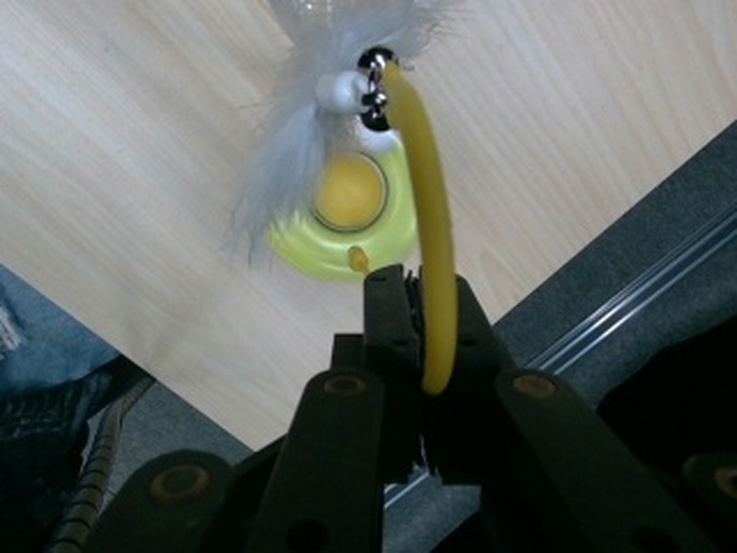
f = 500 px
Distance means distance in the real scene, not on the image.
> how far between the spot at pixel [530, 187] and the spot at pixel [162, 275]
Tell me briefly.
Best guess: 281 millimetres.
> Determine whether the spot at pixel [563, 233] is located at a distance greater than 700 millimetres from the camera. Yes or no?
no
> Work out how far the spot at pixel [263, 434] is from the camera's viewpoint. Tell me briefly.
422 millimetres or so.
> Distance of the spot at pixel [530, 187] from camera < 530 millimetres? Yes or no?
yes
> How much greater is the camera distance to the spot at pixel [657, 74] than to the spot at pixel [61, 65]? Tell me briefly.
The gap is 64 millimetres.
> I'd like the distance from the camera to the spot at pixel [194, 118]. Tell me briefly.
Its depth is about 326 millimetres.
